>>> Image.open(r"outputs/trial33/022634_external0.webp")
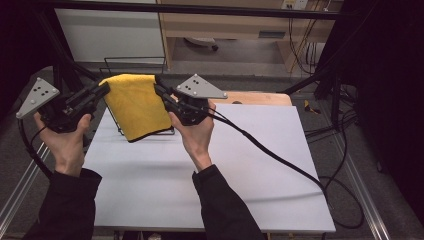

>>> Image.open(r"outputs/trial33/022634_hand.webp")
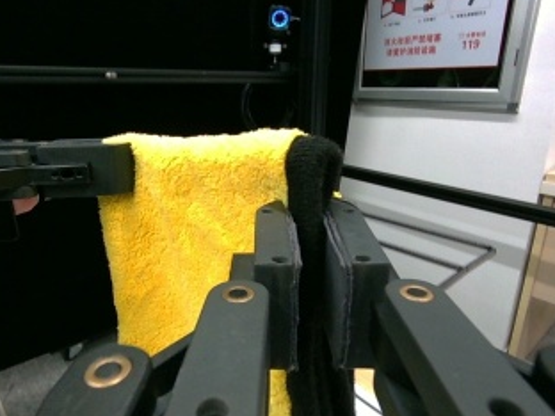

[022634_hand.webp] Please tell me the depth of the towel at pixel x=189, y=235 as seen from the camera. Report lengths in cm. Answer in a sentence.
The camera sees the towel at pixel x=189, y=235 at a depth of 16.2 centimeters.

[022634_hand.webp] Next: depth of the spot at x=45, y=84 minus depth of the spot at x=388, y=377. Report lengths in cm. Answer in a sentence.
Seen from the camera, the spot at x=45, y=84 lies further off than the spot at x=388, y=377 by about 95.9 centimeters.

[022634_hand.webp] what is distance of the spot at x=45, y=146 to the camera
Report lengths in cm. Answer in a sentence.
The spot at x=45, y=146 lies at roughly 16.6 centimeters from the camera.

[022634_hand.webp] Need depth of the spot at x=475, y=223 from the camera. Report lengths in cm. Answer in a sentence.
From where the picture was taken, the spot at x=475, y=223 is about 134.7 centimeters away.

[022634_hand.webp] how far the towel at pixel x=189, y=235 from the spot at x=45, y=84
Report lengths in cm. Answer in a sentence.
The real-world distance between the towel at pixel x=189, y=235 and the spot at x=45, y=84 is approximately 110.4 centimeters.

